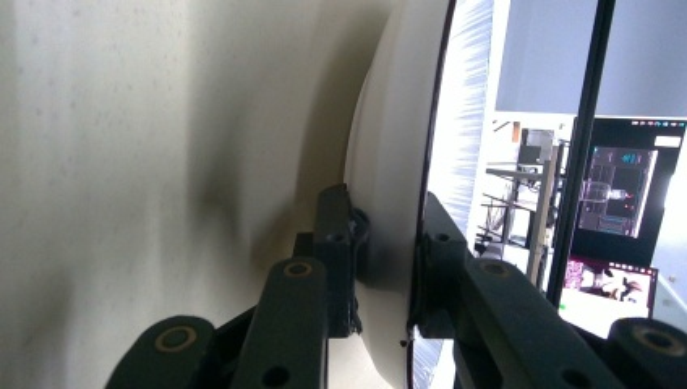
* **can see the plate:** Yes.
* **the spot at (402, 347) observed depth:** 87 mm.
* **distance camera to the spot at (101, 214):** 79 mm.
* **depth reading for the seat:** No seat in view.
